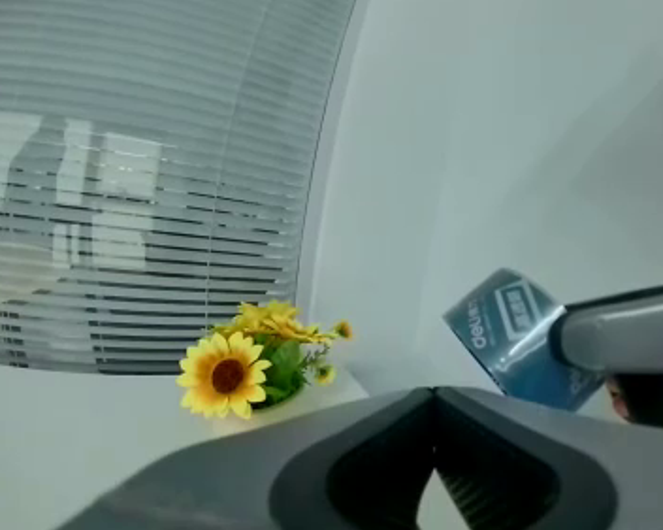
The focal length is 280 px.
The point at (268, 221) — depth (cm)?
52.3cm
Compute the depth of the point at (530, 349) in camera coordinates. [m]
0.101m
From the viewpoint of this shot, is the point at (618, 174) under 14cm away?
no
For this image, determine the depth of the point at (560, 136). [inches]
13.2in
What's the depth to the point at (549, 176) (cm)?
35.9cm
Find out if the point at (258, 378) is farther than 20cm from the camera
yes
